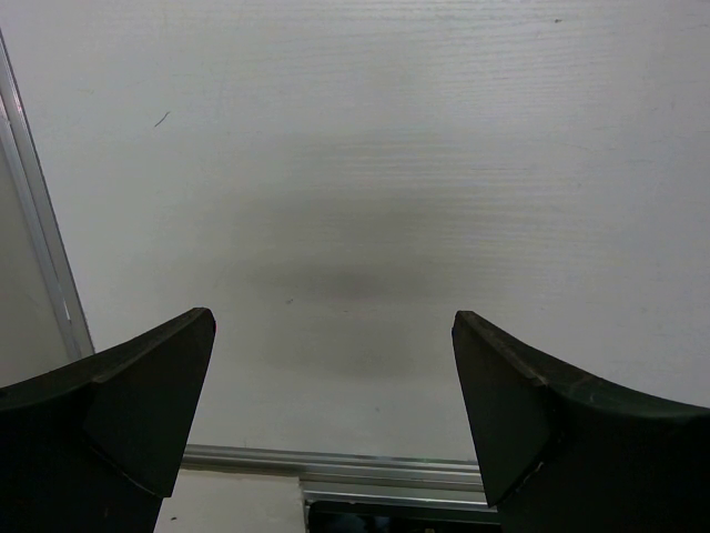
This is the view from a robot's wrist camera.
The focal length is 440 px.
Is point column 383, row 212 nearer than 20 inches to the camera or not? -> Yes.
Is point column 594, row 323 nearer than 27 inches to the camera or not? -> Yes.
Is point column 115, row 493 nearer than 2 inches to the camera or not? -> No.
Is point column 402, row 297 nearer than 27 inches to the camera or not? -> Yes.
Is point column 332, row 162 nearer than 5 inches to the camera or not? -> No.
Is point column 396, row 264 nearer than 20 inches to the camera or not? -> Yes.
